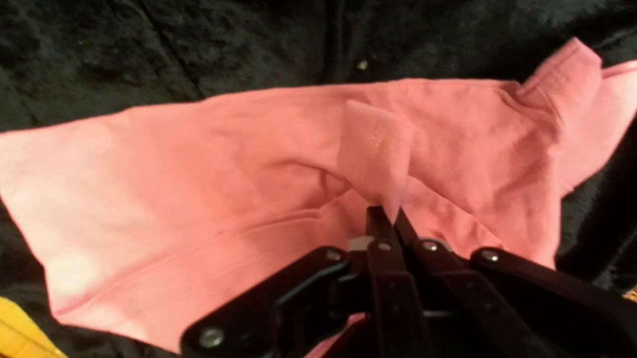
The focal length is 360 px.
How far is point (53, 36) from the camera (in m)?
0.173
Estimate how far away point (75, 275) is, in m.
0.186
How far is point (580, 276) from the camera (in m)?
0.237
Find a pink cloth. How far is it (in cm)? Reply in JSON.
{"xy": [150, 198], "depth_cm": 18.6}
